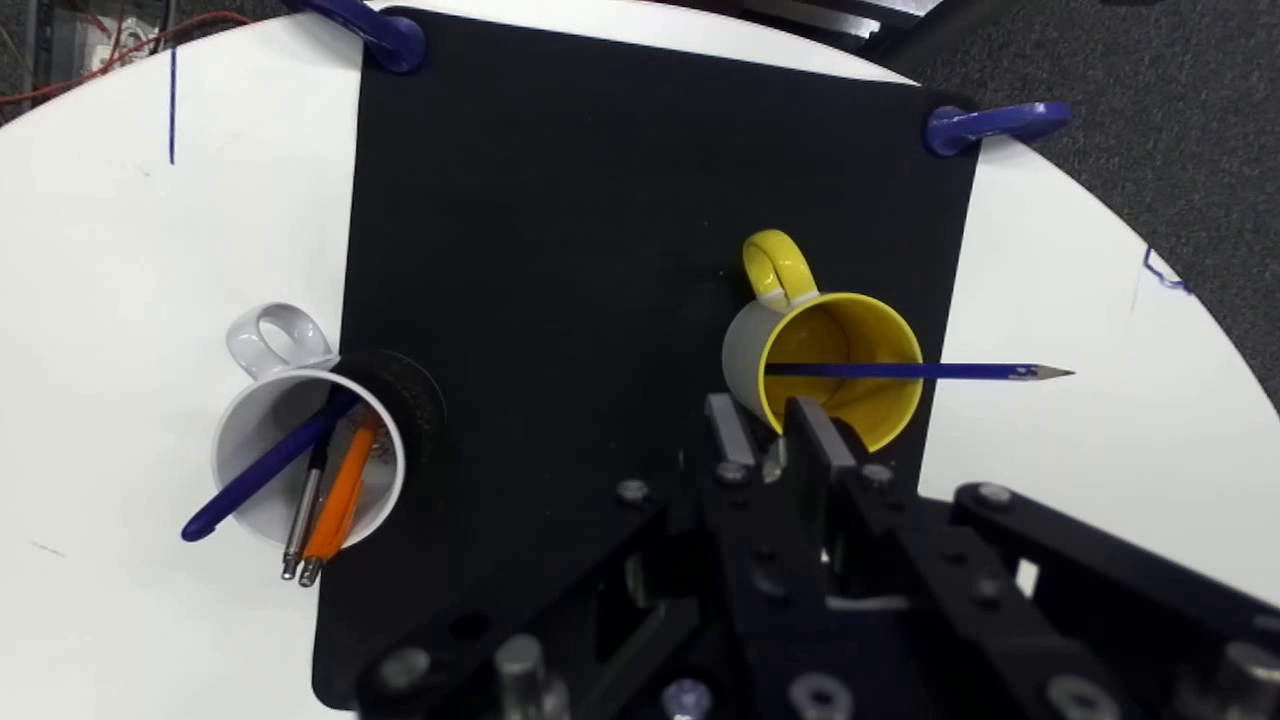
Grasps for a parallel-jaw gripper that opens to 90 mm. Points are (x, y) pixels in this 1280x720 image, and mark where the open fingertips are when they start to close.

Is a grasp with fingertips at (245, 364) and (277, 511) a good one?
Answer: Yes

